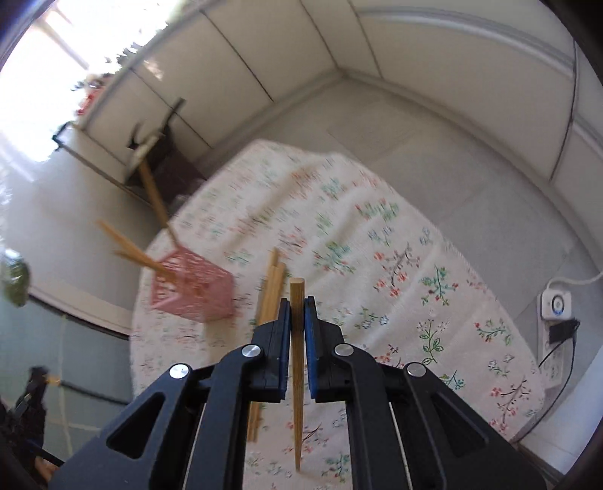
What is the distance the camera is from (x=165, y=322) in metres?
0.376

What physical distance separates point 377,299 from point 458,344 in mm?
99

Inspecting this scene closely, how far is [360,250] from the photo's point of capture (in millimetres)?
262

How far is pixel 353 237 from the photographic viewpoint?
274 millimetres

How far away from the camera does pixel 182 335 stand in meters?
0.340

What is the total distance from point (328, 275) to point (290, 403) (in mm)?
157

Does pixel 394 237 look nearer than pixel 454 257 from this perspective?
No

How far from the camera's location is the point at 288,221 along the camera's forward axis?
0.339 metres

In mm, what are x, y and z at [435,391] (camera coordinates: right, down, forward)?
(42, 44, 52)

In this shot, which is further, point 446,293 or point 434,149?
point 434,149

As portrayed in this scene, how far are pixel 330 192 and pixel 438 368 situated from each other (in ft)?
0.862

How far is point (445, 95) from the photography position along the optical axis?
474 mm

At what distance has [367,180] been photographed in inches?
12.03

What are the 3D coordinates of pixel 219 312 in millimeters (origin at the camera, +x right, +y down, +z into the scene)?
(-107, 85, 294)

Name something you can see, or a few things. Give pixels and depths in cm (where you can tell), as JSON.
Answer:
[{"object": "holder", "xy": [190, 290], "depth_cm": 25.1}, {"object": "power strip", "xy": [553, 370]}, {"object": "wooden chopstick", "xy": [297, 377], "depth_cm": 12.1}]

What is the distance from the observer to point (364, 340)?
21.6 cm

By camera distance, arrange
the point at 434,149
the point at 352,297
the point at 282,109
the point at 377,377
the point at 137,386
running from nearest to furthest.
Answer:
the point at 377,377 → the point at 352,297 → the point at 137,386 → the point at 434,149 → the point at 282,109

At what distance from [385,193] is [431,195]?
34.0 centimetres
